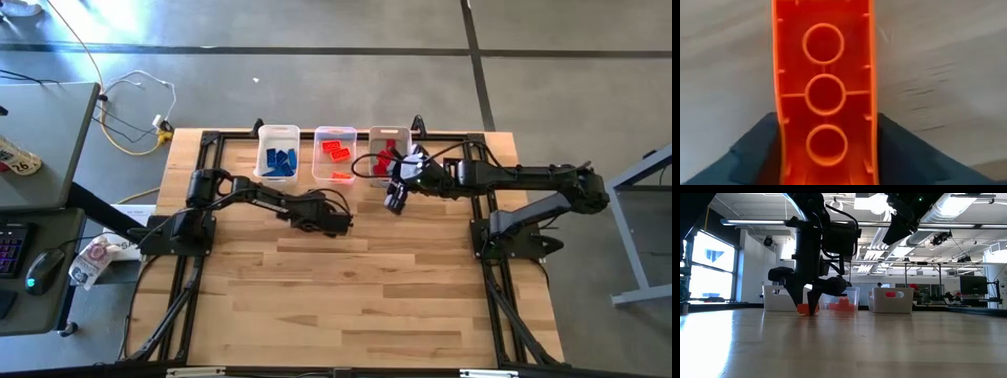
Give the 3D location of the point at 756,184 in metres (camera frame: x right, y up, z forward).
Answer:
(-0.018, -0.019, 0.059)

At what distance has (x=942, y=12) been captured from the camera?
0.108 meters

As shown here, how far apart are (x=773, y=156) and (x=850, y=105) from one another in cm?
3.1

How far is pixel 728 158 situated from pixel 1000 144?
0.090m

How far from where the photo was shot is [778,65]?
9.3cm

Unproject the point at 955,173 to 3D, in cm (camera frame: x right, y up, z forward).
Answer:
(2.5, -1.8, 7.1)

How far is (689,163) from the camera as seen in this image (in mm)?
117

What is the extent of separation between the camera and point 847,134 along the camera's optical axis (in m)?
0.098

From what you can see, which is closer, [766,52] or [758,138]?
[758,138]

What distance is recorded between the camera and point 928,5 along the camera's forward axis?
0.108 m

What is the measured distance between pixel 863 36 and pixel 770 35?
3.9cm

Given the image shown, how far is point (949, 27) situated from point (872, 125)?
4.5 cm

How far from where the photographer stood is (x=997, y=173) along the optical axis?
10.9cm

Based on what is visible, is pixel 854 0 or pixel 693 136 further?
pixel 693 136

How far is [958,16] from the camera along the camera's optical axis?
10.8 centimetres

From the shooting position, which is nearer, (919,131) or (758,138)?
(758,138)

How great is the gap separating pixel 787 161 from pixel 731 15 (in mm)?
63

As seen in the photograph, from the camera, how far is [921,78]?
0.359 ft

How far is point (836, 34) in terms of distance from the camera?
3.67 inches

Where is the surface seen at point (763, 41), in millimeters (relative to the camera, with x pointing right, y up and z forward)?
(-32, 20, 113)
